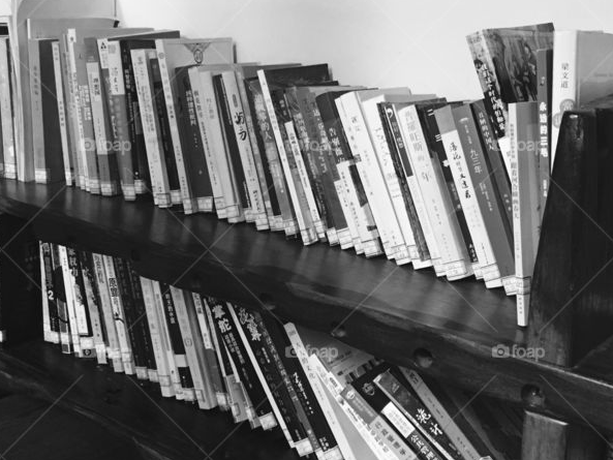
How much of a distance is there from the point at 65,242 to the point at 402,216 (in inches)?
27.1

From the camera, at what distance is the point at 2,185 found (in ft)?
6.00

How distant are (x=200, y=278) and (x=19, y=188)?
0.62 m

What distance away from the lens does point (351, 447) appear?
1438mm

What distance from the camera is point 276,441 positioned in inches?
62.5

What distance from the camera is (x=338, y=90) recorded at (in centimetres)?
138

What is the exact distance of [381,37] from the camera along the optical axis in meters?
1.58

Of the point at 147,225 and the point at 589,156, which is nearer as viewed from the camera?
the point at 589,156

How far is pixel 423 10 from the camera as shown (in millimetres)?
1514

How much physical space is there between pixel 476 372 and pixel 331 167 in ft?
1.47

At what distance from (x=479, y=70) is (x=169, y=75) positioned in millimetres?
630

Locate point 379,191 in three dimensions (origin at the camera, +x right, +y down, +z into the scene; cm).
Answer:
(11, -6, 134)

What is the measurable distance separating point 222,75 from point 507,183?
1.85 ft

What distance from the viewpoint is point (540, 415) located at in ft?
3.47

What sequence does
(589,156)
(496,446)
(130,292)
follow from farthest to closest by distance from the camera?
(130,292) → (496,446) → (589,156)

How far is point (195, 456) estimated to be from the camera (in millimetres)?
1550

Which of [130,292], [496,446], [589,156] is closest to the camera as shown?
[589,156]

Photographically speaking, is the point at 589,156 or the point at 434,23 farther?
the point at 434,23

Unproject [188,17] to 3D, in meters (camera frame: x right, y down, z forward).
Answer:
(-0.26, -0.48, 1.90)

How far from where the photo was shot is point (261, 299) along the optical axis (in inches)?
52.2

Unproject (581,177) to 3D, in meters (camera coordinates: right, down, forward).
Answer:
(0.31, -0.06, 0.96)

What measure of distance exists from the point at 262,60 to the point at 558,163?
95 cm

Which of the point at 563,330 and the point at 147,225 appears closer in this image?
the point at 563,330
